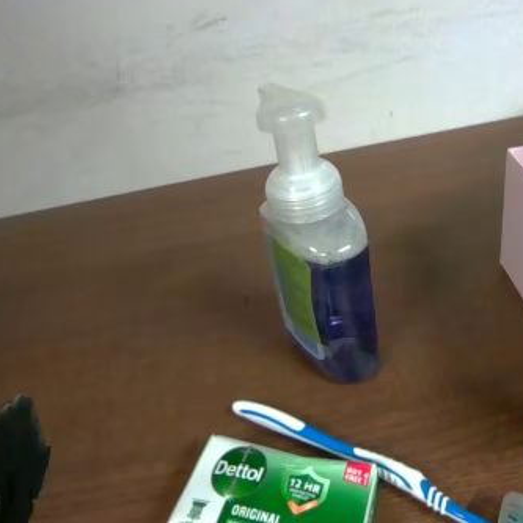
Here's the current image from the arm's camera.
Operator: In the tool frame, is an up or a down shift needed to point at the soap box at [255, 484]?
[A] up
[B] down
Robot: [B] down
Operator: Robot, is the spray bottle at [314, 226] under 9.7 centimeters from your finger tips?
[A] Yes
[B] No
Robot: [B] No
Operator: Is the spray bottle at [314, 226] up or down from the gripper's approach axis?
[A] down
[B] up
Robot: [A] down
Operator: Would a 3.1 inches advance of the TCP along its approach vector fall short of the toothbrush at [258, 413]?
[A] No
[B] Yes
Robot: [B] Yes
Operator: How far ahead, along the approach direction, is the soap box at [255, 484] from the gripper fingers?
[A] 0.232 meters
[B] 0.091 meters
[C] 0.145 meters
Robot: [B] 0.091 meters
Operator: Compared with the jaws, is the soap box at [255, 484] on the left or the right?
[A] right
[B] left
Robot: [B] left
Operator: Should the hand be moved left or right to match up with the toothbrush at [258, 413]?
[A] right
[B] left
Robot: [B] left
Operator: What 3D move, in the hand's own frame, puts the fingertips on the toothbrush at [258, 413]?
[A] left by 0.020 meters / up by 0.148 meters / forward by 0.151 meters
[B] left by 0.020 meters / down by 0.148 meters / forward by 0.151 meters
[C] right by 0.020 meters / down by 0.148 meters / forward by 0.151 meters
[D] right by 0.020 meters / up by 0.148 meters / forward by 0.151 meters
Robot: [B] left by 0.020 meters / down by 0.148 meters / forward by 0.151 meters
